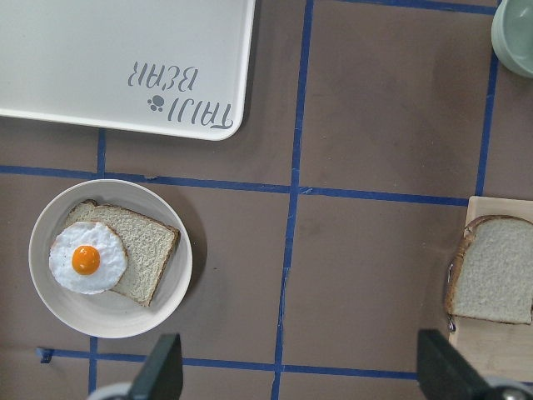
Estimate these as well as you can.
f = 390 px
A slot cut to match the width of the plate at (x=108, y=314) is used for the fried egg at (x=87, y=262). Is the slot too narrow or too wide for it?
too wide

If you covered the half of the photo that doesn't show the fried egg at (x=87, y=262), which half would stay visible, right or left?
left

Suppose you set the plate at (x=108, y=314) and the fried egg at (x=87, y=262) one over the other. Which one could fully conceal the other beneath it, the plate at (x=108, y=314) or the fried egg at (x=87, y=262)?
the plate

